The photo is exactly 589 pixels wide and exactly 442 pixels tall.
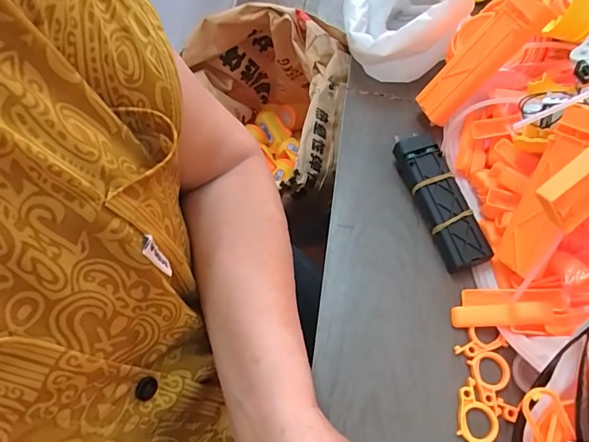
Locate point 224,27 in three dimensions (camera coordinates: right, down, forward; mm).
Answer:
(-121, -336, 731)

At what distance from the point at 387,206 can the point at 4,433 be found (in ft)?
0.862

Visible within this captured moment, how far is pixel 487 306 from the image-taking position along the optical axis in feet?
0.893

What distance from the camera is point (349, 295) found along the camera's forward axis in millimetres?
302

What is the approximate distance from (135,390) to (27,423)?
5.7cm

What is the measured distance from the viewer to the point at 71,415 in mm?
196

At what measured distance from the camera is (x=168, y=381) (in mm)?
247

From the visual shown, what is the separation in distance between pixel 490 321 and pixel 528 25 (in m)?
0.208

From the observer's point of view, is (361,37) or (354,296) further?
(361,37)

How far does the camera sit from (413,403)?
26.7cm

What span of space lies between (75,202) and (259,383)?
0.125 metres

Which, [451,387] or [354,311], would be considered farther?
[354,311]

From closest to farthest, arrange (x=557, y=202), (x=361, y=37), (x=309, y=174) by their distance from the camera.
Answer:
(x=557, y=202) → (x=361, y=37) → (x=309, y=174)

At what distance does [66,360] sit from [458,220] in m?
0.250

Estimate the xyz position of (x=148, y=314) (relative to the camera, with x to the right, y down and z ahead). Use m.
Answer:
(-0.075, 0.048, 0.222)

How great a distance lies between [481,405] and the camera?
25.6 centimetres

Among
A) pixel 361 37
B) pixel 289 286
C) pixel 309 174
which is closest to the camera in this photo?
pixel 289 286

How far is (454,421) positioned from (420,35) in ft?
0.921

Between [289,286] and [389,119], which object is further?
[389,119]

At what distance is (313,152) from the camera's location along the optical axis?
545 mm

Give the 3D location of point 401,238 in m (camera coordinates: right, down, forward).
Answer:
(0.083, 0.014, 0.317)

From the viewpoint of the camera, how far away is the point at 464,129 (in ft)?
1.075

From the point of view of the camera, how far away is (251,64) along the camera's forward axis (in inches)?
33.75
